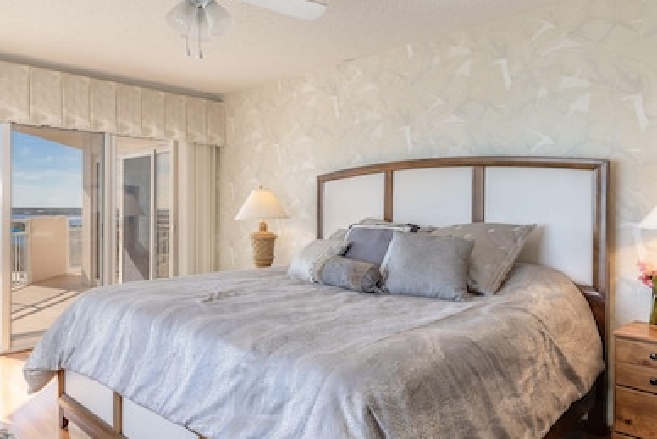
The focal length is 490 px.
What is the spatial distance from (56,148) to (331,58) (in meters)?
2.67

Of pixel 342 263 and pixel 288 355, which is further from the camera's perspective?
pixel 342 263

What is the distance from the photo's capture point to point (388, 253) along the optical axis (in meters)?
3.01

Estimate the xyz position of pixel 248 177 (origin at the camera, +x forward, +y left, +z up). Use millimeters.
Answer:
(5149, 882, 452)

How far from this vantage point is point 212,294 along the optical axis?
8.25 ft

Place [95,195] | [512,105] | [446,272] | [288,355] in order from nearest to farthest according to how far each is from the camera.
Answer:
[288,355], [446,272], [512,105], [95,195]

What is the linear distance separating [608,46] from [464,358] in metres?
2.22

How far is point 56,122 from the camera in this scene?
399cm

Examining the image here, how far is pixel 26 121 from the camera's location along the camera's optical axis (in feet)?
12.5

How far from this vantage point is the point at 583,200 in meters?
3.08

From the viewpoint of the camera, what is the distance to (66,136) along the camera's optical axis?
4373mm

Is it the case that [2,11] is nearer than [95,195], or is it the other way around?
[2,11]

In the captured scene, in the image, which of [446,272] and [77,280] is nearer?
[446,272]

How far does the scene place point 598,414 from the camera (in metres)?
3.01

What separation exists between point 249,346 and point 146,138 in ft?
12.1

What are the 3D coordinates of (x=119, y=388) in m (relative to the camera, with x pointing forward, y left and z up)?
(2.14, 0.96, -0.77)

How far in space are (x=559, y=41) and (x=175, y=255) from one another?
12.7 feet

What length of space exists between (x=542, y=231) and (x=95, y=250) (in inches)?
152

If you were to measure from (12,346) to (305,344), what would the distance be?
357 cm

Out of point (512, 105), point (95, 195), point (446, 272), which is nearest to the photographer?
point (446, 272)

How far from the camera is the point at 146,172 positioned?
508cm

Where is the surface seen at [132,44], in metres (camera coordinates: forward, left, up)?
(3.57, 1.51, 1.34)

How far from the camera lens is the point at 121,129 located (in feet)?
14.7
